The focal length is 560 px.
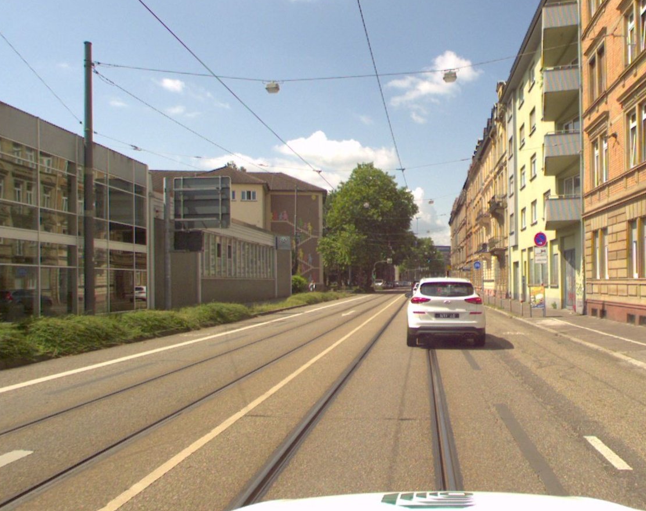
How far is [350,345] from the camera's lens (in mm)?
13280

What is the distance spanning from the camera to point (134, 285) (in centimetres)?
2744

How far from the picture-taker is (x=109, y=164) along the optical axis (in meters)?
25.9

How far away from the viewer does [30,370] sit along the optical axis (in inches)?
442

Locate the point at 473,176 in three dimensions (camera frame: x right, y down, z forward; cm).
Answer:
(1914, -981, 6896)

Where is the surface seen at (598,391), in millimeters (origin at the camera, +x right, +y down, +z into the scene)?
(3769, 1838, 7116)

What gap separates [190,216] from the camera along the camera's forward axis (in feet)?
100

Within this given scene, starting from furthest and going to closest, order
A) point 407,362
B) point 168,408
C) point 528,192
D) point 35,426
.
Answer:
point 528,192 → point 407,362 → point 168,408 → point 35,426

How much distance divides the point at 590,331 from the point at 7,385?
1365 centimetres

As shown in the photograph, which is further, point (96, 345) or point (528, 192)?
point (528, 192)

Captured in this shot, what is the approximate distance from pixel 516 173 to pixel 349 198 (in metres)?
34.7

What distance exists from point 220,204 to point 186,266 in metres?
5.10

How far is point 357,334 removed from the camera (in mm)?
15962

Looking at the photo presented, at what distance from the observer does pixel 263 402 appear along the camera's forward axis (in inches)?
282

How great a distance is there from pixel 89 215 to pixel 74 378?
48.3 ft

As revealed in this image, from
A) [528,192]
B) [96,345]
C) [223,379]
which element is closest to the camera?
[223,379]

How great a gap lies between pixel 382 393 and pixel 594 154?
1812cm

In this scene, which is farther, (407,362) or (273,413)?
(407,362)

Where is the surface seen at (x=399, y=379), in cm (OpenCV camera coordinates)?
(121, 190, 856)

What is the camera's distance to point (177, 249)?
30272mm

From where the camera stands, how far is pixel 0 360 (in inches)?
456

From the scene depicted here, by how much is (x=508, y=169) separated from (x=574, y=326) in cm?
2719
